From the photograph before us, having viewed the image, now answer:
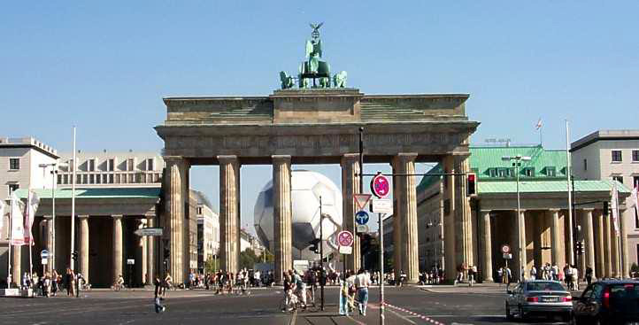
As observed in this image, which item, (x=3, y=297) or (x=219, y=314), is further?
(x=3, y=297)

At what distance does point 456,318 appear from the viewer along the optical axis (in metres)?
41.6

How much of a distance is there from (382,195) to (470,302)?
1001 inches

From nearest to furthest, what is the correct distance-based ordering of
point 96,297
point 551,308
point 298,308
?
point 551,308
point 298,308
point 96,297

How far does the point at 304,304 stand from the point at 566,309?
1700 centimetres

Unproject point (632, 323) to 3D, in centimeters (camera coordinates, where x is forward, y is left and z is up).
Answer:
(2802, -821, -423)

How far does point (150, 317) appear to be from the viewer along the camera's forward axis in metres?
45.7

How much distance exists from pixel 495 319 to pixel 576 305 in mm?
9949

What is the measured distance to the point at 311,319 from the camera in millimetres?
43812

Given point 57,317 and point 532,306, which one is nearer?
point 532,306

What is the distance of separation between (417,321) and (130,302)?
99.7 ft

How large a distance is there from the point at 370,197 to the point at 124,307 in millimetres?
21626

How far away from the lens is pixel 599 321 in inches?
1131

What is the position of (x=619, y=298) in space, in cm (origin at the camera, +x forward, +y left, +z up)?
(2848, -802, -364)

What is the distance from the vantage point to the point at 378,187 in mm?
33406

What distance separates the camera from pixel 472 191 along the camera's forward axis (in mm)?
51625

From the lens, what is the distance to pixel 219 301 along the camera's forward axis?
65.8m

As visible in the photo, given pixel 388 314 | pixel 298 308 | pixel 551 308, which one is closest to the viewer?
pixel 551 308

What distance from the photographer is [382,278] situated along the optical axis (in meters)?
31.6

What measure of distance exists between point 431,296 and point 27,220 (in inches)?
1202

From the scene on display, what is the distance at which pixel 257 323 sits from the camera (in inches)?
1575

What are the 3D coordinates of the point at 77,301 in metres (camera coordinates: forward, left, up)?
(67.69, 15.36, -8.82)
